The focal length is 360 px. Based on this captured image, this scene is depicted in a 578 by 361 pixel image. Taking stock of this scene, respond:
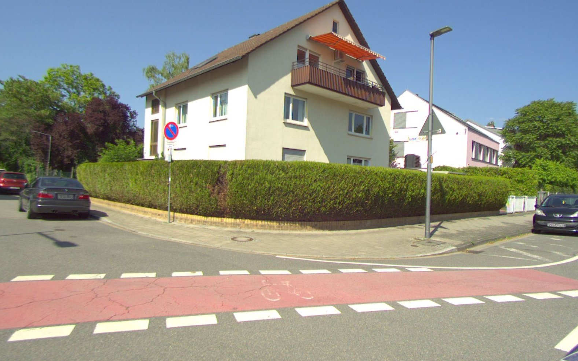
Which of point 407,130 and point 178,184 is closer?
point 178,184

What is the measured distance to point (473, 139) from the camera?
34275 mm

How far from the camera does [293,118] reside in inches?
892

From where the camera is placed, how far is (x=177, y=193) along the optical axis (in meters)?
11.1

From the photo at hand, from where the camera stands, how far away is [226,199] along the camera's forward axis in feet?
33.9

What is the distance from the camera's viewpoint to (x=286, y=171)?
33.0 feet

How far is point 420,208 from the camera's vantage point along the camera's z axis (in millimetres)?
13793

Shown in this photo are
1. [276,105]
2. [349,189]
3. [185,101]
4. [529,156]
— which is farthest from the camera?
[529,156]

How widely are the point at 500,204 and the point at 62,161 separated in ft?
119

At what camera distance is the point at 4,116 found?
33.9 m

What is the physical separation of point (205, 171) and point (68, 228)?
3905 mm

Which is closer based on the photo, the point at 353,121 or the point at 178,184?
the point at 178,184

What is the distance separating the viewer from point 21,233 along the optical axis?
8382 millimetres

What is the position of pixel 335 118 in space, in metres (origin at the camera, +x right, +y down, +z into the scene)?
(2.72, -3.52, 21.64)

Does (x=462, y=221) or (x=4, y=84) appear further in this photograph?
(x=4, y=84)

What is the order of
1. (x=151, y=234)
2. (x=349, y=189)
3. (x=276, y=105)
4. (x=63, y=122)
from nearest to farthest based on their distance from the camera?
(x=151, y=234) → (x=349, y=189) → (x=276, y=105) → (x=63, y=122)

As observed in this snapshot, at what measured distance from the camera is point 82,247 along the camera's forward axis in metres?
7.09

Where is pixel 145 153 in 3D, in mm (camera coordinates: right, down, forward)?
(-10209, -1855, 25636)

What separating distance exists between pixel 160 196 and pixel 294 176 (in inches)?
188

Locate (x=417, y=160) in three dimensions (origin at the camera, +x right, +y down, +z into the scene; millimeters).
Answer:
(12376, -1825, 35370)

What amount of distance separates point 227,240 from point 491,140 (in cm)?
3867

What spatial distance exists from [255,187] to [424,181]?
6610 mm

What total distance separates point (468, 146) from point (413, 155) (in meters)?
4.75
